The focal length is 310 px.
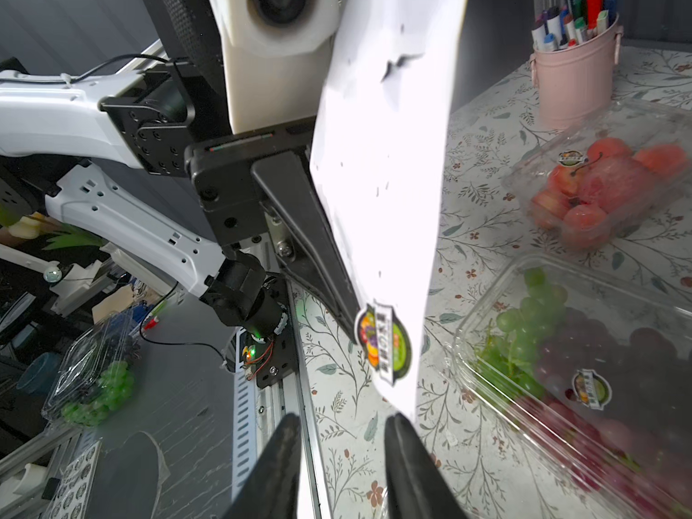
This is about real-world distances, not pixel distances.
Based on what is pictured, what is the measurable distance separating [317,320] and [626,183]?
409 mm

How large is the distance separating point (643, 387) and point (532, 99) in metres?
0.517

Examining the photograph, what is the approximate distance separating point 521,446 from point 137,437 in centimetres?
58.3

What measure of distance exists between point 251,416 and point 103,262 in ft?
3.661

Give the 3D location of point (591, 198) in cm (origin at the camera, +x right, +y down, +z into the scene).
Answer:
(25.8, -6.0, 32.1)

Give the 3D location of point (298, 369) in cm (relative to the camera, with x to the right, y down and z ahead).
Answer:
(-7.0, 15.0, 45.3)

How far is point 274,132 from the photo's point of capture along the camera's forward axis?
142mm

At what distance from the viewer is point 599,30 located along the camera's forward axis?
386 millimetres

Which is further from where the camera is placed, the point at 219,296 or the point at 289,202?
the point at 219,296

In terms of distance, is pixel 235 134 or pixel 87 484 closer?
pixel 235 134

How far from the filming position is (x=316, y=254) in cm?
11.4

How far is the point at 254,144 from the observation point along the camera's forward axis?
137mm

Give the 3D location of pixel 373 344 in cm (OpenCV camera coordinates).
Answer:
(0.9, 2.5, 9.7)

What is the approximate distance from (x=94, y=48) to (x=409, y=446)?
0.728 meters

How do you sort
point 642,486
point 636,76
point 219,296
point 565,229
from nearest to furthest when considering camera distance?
point 642,486 → point 565,229 → point 219,296 → point 636,76

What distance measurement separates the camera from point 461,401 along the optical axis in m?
0.321

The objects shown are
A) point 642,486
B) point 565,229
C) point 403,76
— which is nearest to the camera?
point 403,76

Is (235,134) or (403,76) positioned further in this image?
(235,134)

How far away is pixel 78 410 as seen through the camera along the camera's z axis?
1.854 feet

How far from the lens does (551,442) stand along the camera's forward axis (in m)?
0.238

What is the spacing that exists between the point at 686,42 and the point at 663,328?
0.513 m

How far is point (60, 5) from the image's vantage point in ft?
1.572

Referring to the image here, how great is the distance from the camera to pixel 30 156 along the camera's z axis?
31.7 centimetres
